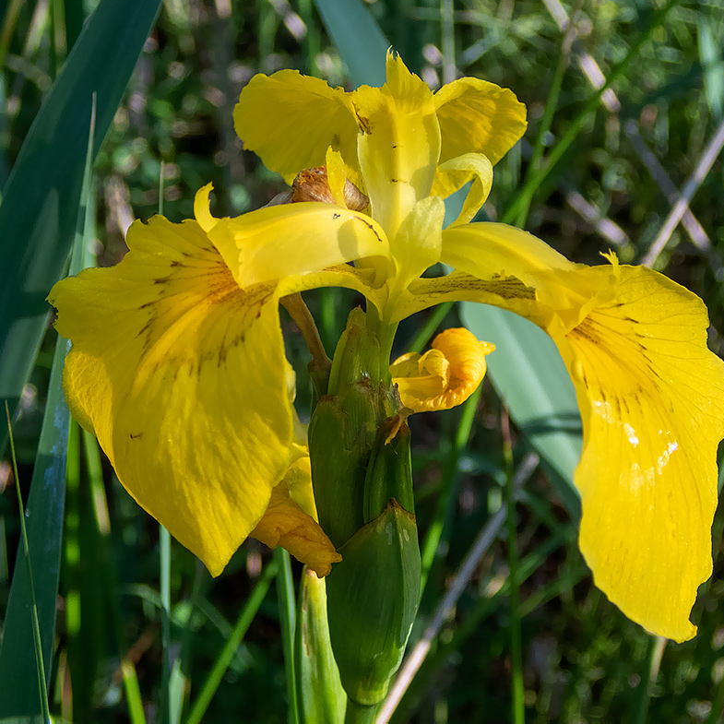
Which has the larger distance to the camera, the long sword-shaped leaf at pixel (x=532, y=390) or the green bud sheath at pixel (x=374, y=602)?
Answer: the long sword-shaped leaf
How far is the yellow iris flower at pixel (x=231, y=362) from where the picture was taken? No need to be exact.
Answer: 14 cm
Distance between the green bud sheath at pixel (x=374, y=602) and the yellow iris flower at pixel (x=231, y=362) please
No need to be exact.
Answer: 4 cm
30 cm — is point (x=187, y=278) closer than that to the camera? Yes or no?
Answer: yes
